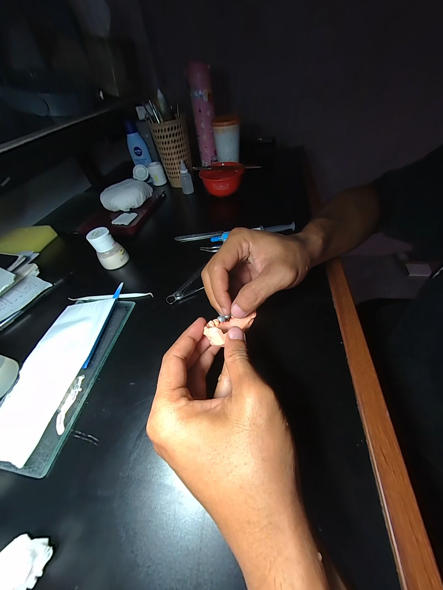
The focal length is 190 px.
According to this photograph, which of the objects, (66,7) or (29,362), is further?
(66,7)

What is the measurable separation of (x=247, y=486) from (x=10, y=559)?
0.188m

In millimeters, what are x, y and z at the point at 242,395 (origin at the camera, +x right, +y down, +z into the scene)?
(13, 62, 118)

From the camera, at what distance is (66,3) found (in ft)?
1.296

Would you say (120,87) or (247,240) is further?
(120,87)

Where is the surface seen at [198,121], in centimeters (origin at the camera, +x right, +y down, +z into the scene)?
(-6.4, -48.0, 52.6)

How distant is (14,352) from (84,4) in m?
0.739

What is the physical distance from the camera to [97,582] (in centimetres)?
13.8

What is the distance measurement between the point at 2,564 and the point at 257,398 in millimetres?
211

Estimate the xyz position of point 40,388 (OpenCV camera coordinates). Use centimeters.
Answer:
(-20.8, 10.8, 22.0)

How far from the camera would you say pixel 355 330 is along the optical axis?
0.749 ft

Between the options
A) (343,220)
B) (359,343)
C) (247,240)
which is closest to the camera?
(247,240)

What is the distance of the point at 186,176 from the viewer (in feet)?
1.626

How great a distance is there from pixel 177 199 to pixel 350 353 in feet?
1.755

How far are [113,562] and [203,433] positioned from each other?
145 millimetres

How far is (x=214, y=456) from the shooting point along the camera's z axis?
3.99 inches

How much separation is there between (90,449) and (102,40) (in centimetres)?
81.8

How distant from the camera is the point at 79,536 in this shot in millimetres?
152

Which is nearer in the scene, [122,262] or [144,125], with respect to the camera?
[122,262]

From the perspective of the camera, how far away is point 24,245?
415 millimetres

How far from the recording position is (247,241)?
0.187 metres

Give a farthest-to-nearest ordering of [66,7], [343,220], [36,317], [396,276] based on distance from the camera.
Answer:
[396,276], [66,7], [36,317], [343,220]

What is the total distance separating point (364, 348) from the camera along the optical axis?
215 millimetres
